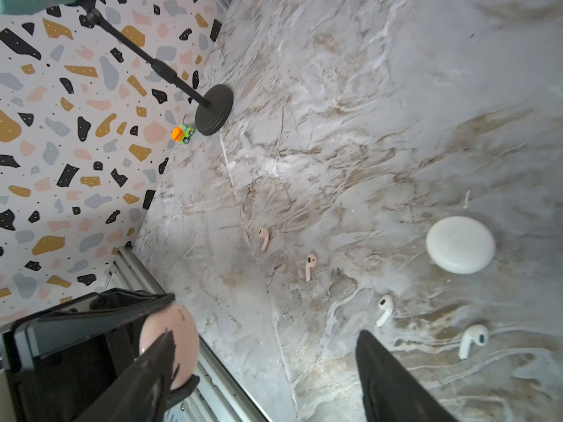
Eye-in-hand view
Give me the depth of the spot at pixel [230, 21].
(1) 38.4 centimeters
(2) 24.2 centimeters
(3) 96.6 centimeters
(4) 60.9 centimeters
(4)
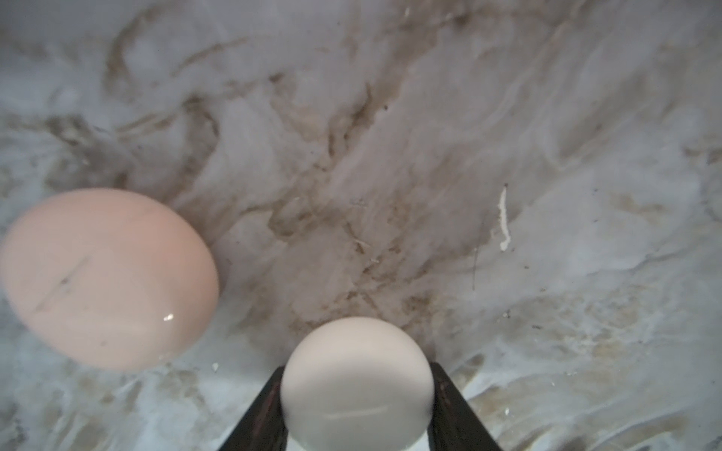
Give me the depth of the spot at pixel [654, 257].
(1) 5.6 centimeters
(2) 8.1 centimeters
(2)
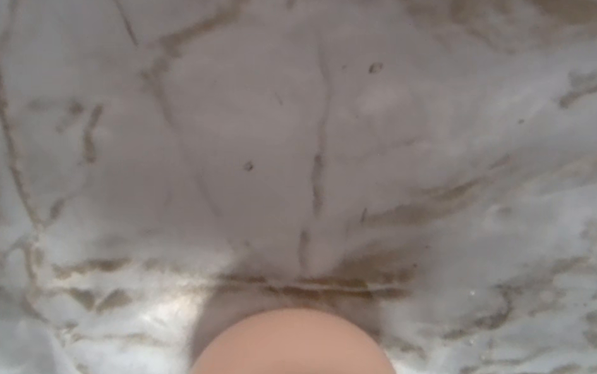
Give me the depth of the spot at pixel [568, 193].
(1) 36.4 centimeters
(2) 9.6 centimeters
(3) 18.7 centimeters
(2)
